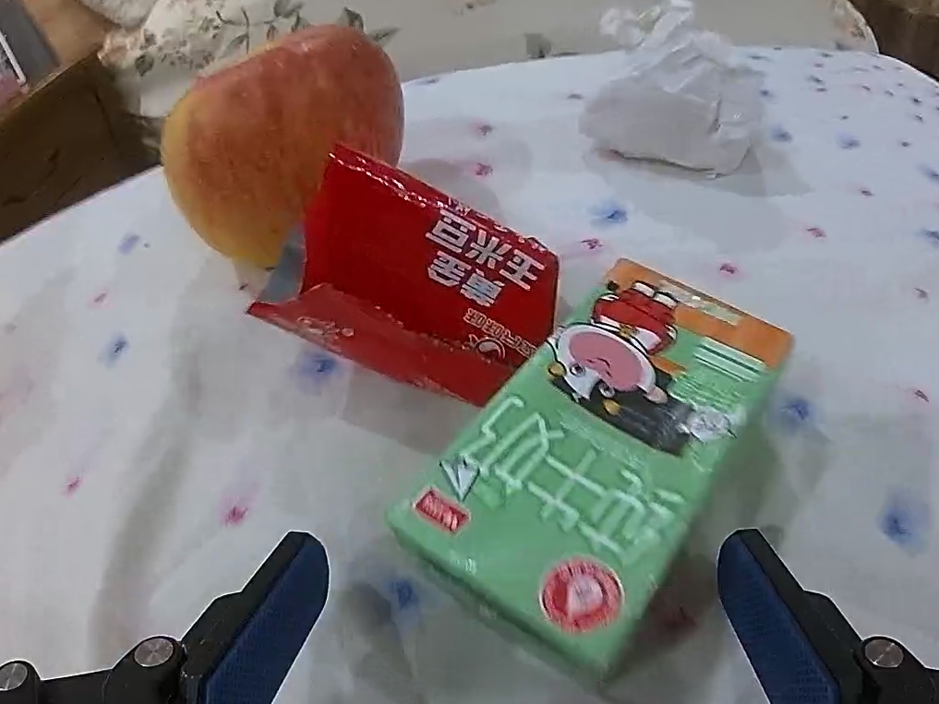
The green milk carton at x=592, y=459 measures 4.6 cm across.
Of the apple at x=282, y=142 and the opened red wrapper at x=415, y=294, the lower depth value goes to the opened red wrapper.
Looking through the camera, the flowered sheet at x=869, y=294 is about 16.4 cm away.
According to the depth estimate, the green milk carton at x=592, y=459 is 10.5 cm from the camera.
